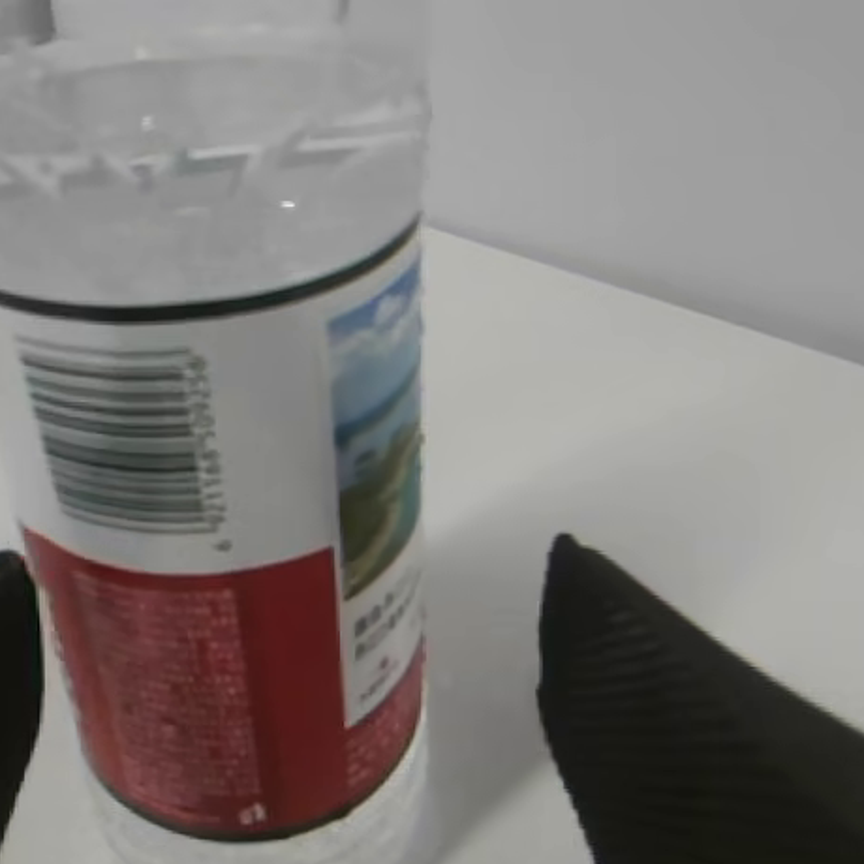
how far left right up down to get on the bottle located at column 141, row 301
[cm]
Answer: left: 1.6 cm / up: 4.4 cm
